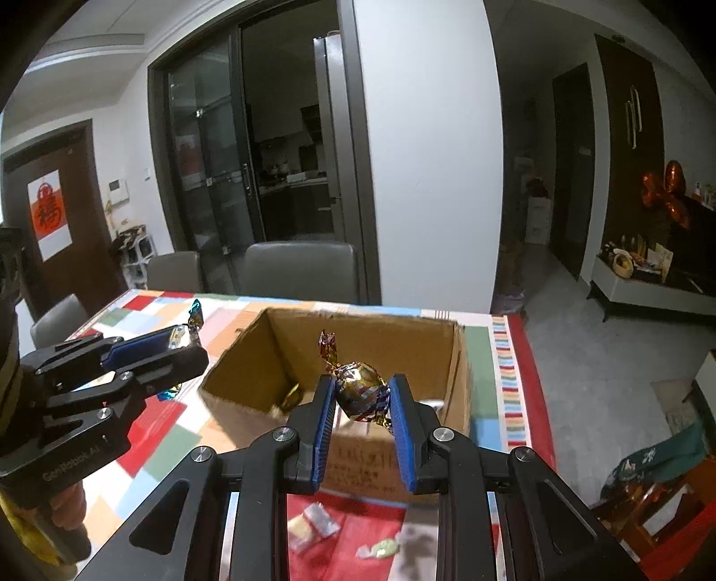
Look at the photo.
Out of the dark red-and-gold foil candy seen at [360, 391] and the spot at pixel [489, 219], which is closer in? the dark red-and-gold foil candy seen at [360, 391]
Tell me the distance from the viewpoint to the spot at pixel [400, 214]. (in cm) 122.8cm
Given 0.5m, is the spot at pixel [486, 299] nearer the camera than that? no
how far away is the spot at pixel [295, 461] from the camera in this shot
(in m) 0.070m
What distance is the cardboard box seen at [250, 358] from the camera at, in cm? 29.9cm
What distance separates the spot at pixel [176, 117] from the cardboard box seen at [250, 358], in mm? 2039mm
